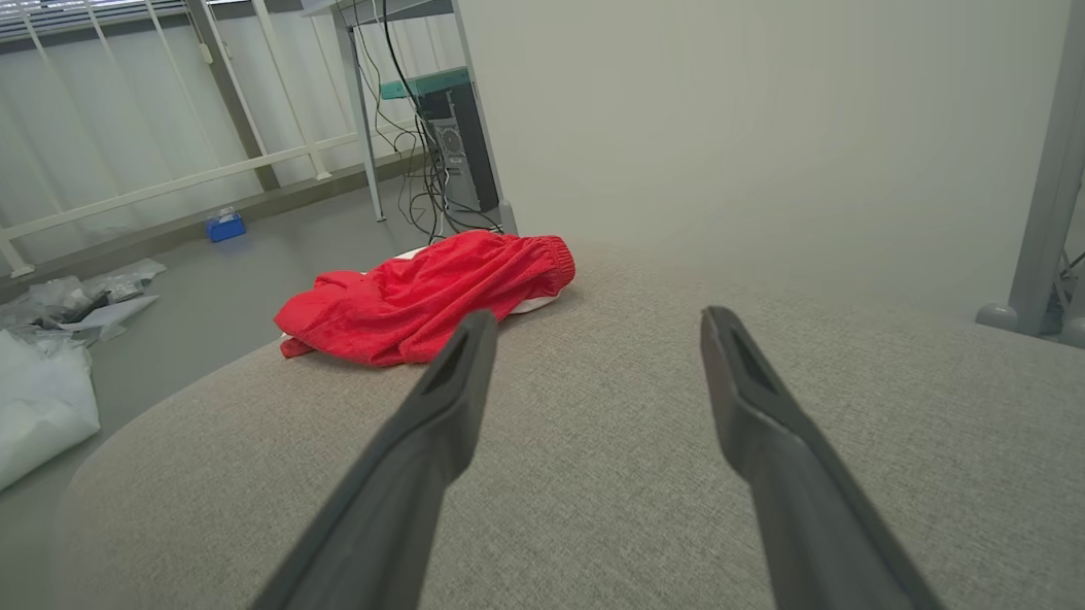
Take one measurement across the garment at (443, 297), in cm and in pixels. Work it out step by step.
True span ≈ 25.1 cm
Opposite edges: (281, 345), (572, 260)
Span in pixels = sqrt((572 - 281)^2 + (345 - 260)^2) = 303 px
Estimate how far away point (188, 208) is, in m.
2.07
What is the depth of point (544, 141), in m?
0.99
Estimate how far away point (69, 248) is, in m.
1.83
